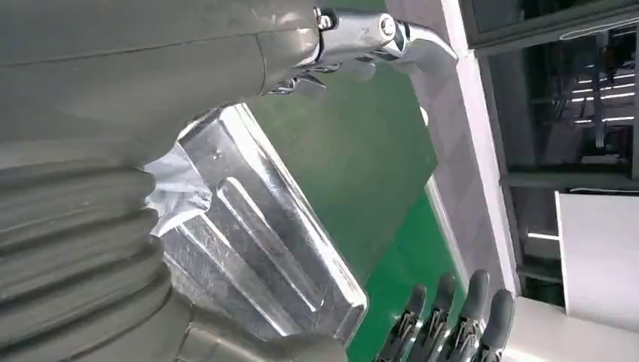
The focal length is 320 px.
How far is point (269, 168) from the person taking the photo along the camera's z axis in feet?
1.004

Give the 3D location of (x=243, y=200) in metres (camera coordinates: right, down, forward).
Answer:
(-0.075, 0.017, 0.297)

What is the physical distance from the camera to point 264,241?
31.2 cm

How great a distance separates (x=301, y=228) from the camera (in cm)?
33.7

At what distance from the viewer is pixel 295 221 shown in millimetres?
332

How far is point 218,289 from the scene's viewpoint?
0.914ft

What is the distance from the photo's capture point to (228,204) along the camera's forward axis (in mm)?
286

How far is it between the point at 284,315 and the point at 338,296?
7.2cm

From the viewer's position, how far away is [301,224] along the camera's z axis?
0.336 metres

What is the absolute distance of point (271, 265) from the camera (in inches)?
12.53

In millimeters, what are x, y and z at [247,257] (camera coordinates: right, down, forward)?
(-72, 70, 300)

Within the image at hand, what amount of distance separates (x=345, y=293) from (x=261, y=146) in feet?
0.655

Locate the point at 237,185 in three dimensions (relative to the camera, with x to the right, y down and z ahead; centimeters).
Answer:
(-7.9, 0.3, 29.3)

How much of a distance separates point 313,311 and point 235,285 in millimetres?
103

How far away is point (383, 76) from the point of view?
0.552 meters
